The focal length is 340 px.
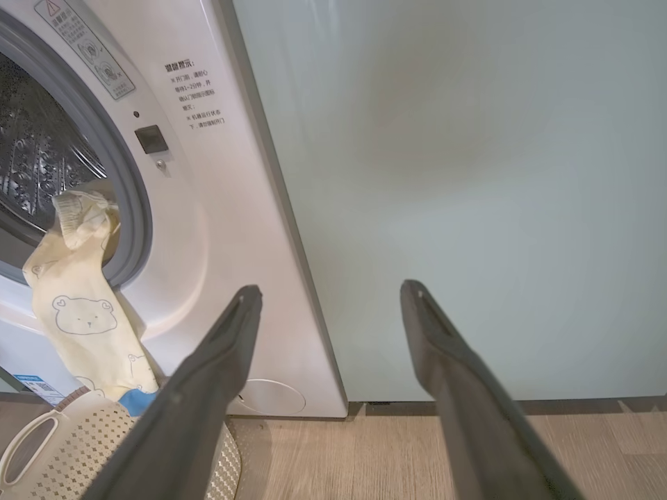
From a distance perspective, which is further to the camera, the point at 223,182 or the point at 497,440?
the point at 223,182

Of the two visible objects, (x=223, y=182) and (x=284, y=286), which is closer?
(x=223, y=182)

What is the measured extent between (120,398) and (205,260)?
0.314 m

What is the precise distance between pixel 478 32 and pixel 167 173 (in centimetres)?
27.0

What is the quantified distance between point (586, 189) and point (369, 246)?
17.9cm

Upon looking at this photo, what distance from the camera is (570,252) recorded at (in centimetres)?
30.2

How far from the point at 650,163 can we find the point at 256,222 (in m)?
0.318

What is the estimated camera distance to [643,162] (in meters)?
0.247

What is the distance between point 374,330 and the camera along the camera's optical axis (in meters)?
0.390

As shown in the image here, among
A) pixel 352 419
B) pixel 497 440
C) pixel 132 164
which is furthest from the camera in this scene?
pixel 352 419

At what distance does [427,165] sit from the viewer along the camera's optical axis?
0.264m

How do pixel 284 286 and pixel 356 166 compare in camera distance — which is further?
pixel 284 286

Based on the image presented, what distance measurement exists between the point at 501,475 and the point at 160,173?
0.332 metres

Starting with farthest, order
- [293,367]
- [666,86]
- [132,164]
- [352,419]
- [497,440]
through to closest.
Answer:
[352,419] > [293,367] > [132,164] > [666,86] > [497,440]

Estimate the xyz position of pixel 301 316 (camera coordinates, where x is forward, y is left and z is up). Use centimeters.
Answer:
(38.7, 3.7, -7.6)

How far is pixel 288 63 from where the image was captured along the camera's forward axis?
8.98 inches

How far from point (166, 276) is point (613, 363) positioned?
1.760 ft

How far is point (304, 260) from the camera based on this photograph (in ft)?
1.144

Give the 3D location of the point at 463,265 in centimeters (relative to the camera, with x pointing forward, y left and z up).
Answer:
(32.1, -12.2, -1.5)

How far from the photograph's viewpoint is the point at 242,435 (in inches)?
22.22

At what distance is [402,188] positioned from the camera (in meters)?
0.278

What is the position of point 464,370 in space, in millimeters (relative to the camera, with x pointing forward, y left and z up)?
(76, -29, -27)

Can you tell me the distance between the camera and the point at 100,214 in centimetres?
47.2
